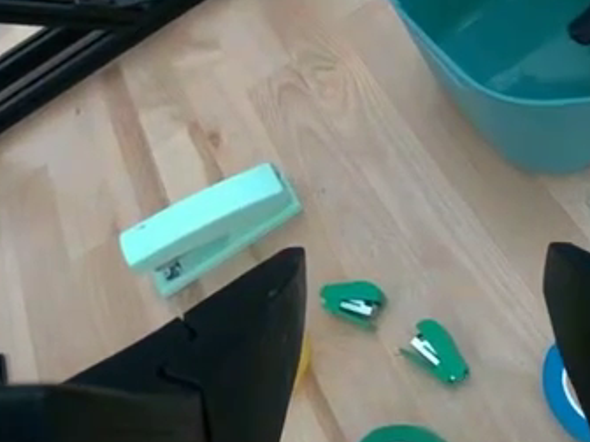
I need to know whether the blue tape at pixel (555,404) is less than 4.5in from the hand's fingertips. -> No
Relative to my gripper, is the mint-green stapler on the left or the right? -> The answer is left.
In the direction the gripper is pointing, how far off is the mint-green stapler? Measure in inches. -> It's 9.6in.
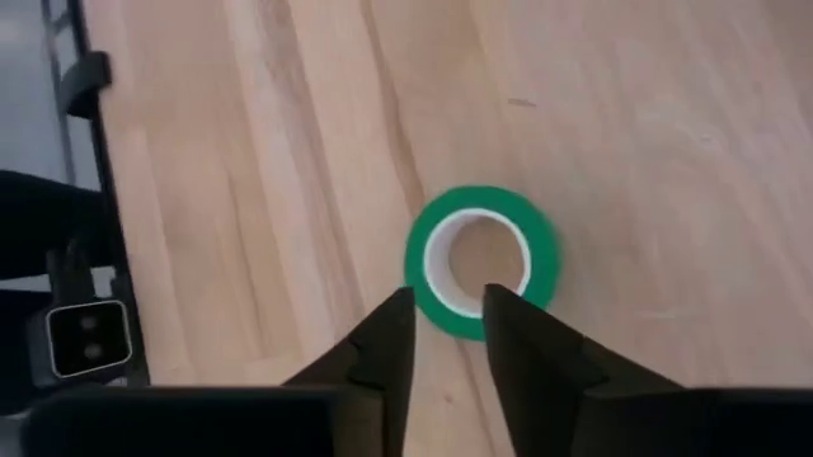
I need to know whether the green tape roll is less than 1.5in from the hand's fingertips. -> No
